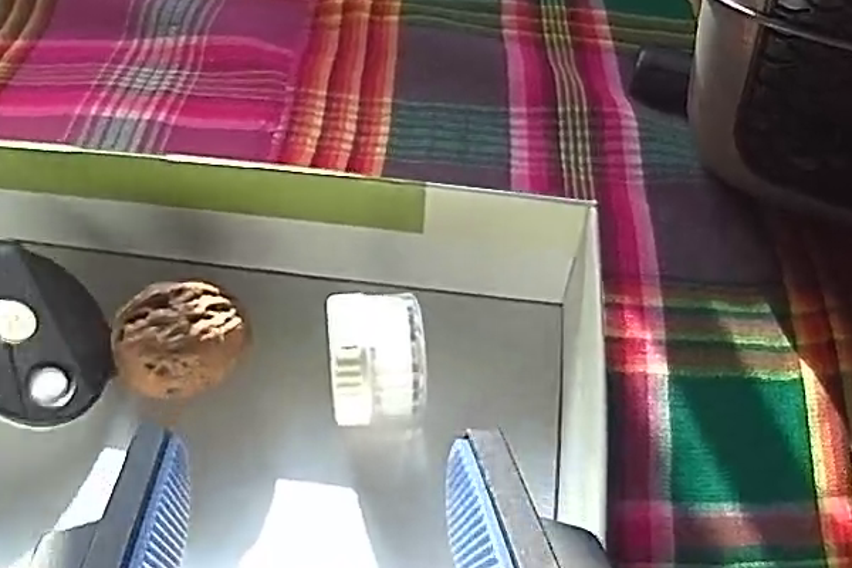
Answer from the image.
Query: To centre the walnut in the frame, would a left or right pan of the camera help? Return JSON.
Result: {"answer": "left"}
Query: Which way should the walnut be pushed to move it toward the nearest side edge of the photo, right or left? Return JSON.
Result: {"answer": "left"}
